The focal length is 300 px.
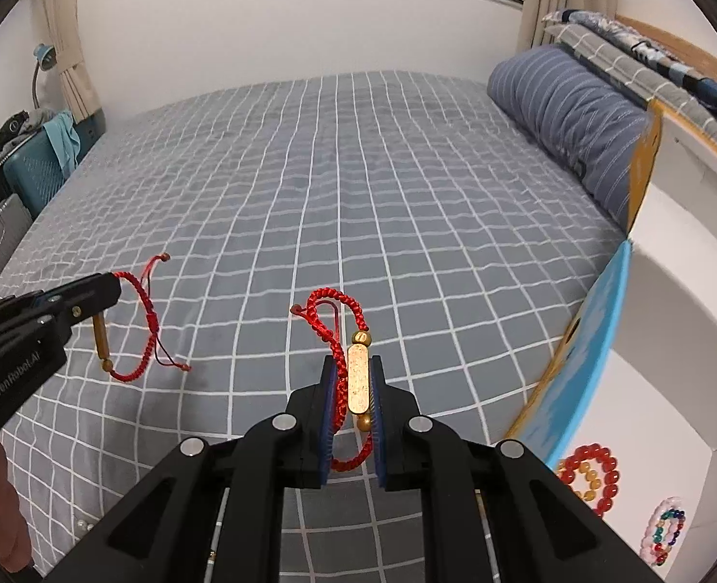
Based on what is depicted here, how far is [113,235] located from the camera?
38.6 centimetres

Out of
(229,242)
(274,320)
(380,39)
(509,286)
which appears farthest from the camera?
(380,39)

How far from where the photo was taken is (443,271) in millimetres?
314

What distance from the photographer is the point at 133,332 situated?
256 mm

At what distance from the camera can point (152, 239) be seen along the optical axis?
366 mm

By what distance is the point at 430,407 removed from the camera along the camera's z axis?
0.21m

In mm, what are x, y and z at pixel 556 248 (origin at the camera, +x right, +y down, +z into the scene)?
(274, -59, 342)

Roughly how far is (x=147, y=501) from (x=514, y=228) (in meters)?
0.45

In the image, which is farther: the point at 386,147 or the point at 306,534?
the point at 386,147

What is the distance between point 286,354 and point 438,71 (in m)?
1.06

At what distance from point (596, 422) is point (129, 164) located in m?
1.02

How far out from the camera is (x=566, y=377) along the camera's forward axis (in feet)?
0.49

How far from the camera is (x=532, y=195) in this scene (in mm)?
441

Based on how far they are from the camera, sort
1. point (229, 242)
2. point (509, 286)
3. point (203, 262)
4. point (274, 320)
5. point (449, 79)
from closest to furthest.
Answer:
point (274, 320) < point (509, 286) < point (203, 262) < point (229, 242) < point (449, 79)

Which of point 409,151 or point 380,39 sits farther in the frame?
point 380,39

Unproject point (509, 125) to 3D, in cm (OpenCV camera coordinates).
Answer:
(42.6, -46.8, 66.8)

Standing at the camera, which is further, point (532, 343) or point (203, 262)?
point (203, 262)

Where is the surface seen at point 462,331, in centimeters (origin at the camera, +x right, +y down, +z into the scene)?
(9.6, 3.7, 26.0)

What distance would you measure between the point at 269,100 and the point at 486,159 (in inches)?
24.77

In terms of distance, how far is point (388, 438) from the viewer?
0.07 metres

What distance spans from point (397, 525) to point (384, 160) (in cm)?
53.2

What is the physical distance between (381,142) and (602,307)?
53.4cm

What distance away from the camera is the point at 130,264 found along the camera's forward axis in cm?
33.0
